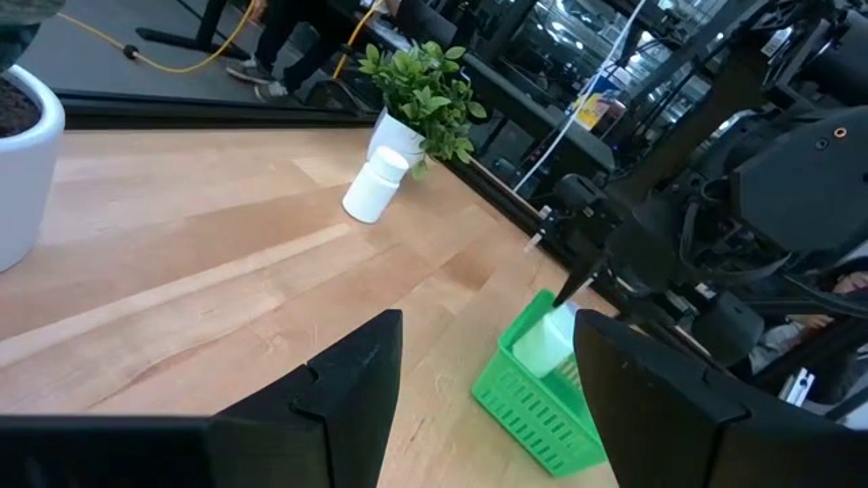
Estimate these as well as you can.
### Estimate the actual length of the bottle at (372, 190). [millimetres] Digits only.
78

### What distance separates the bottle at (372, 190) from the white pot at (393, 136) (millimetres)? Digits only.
143

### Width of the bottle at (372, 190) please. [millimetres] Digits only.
41

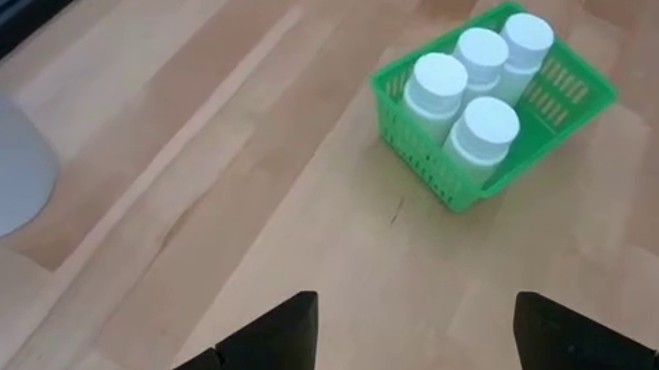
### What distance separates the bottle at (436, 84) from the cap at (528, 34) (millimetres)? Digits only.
89

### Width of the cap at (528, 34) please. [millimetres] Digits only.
35

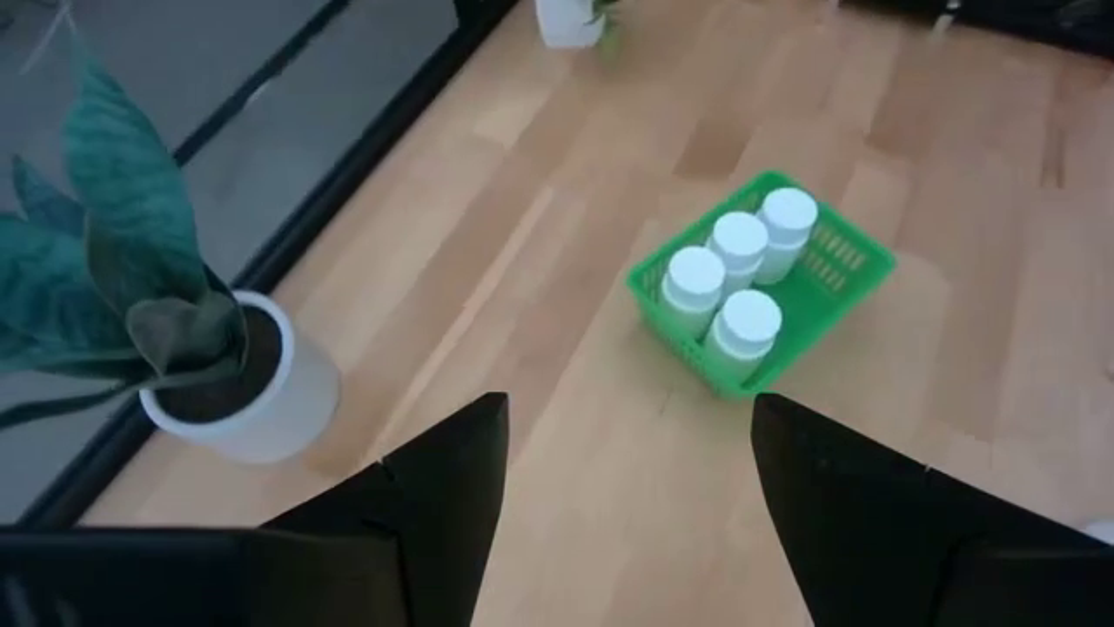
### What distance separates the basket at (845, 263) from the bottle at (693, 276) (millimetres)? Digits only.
133

